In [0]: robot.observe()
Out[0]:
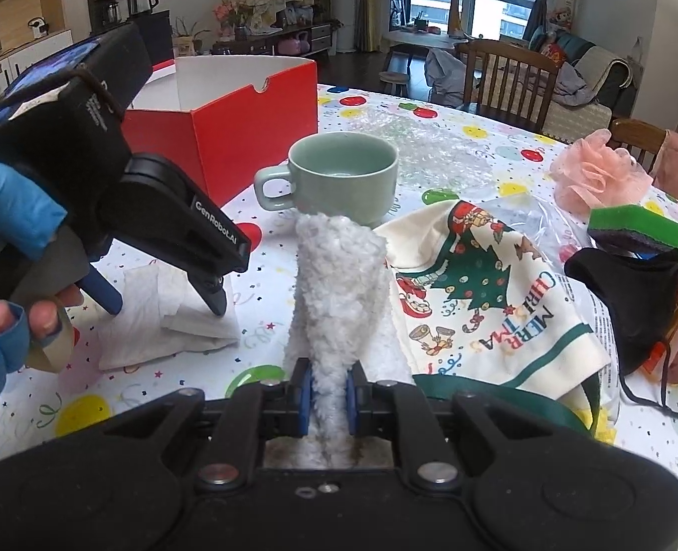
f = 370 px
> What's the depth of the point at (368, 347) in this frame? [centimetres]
13.3 centimetres
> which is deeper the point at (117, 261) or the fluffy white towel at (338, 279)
the point at (117, 261)
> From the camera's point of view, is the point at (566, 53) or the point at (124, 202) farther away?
the point at (566, 53)
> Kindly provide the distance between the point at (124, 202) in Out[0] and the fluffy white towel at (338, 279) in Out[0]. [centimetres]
9.3 centimetres
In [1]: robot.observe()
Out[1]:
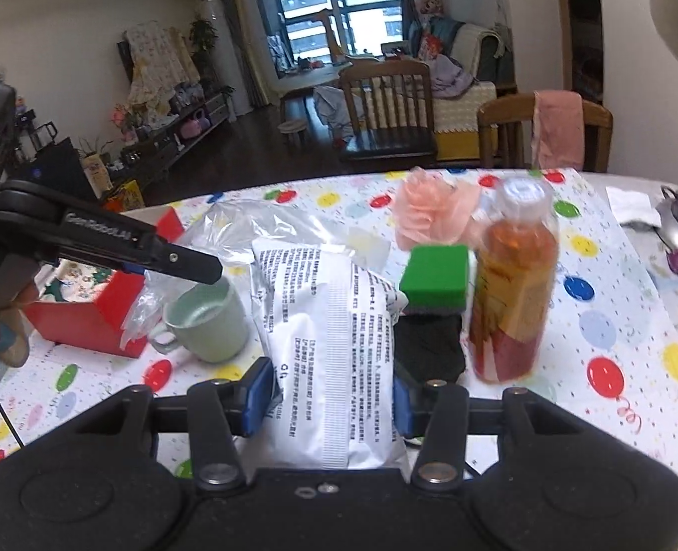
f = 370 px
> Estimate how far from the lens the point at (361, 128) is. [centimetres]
184.9 centimetres
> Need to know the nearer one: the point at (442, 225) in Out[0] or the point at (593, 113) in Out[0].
the point at (442, 225) in Out[0]
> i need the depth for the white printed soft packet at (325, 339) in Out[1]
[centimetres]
13.1 centimetres
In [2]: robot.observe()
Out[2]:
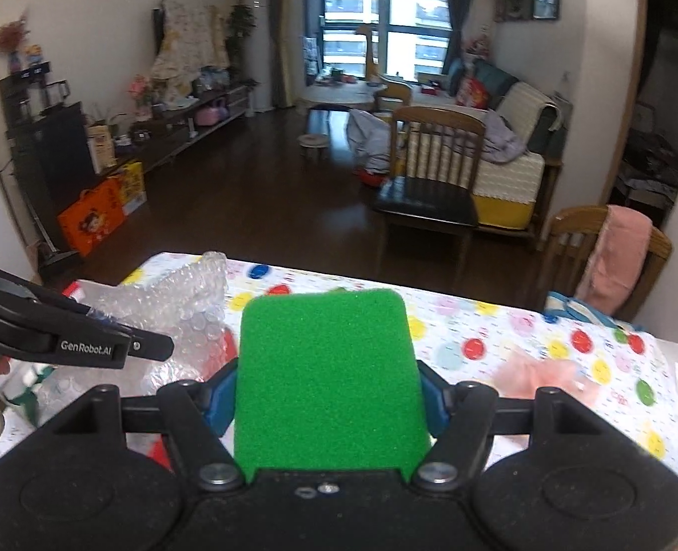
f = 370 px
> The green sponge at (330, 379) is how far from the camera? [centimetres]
12.1 centimetres
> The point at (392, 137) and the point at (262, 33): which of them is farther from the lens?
the point at (262, 33)
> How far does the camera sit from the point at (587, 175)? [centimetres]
165.6 centimetres
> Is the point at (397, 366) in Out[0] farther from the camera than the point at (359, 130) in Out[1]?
no
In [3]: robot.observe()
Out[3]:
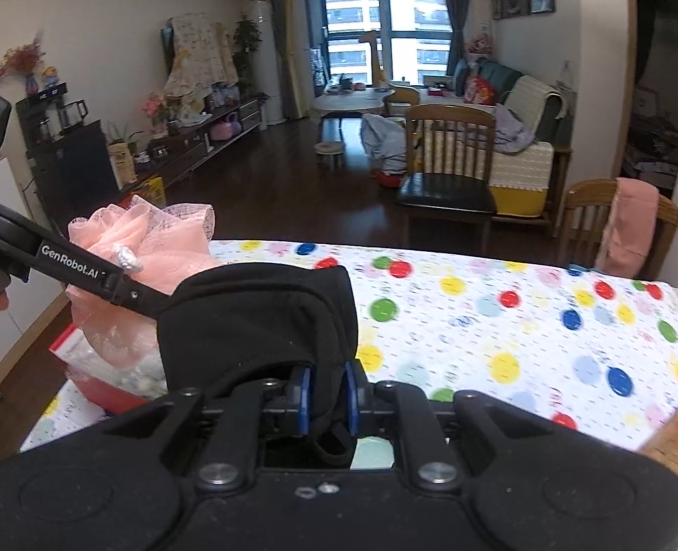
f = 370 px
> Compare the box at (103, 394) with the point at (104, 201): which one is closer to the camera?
the box at (103, 394)
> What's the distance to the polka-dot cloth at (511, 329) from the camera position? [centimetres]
48.3 centimetres
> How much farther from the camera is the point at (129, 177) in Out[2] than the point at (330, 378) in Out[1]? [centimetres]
211.4 centimetres
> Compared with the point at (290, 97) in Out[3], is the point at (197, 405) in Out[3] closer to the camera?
yes
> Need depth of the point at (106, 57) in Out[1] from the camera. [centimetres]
248.1 centimetres
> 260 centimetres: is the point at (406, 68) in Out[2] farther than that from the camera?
yes
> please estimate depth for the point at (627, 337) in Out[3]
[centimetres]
43.6 centimetres
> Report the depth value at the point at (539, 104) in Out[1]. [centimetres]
87.1 centimetres
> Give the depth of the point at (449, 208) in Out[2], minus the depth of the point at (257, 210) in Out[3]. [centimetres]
-104.3 centimetres
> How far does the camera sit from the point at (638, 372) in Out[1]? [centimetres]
27.5 centimetres
